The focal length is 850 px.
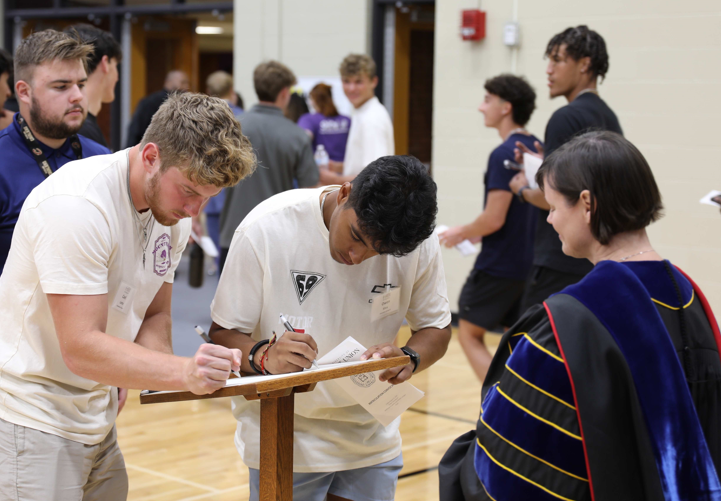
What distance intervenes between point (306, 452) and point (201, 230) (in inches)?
217

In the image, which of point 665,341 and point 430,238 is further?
point 430,238

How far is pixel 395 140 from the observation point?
7.25 m

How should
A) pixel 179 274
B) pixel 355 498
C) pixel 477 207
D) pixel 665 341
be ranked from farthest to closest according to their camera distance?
1. pixel 179 274
2. pixel 477 207
3. pixel 355 498
4. pixel 665 341

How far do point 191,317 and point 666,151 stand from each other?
358cm

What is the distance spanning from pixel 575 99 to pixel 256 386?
2416mm

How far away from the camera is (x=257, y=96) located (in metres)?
4.82

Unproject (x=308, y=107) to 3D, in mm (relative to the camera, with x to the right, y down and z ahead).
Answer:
(-442, -1214, 7150)

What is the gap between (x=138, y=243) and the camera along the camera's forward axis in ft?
5.75

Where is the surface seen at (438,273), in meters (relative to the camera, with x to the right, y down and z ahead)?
(0.19, 0.05, 2.06)

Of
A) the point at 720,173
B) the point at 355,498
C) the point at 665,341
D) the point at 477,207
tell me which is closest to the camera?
the point at 665,341

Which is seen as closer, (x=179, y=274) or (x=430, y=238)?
(x=430, y=238)

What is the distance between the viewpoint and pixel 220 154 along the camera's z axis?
1.58 m

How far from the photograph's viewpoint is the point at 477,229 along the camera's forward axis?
3.96 metres

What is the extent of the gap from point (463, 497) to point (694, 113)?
442cm

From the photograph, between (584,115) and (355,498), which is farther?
(584,115)

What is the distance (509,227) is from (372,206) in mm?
2403

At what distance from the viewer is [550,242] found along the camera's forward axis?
3452 millimetres

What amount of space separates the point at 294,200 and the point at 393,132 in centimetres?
497

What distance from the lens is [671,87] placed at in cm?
540

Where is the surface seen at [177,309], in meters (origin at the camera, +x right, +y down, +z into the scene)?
(-1.45, 0.47, 6.69)

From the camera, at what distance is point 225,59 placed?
56.0 ft

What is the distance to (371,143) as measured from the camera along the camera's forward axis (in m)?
5.36
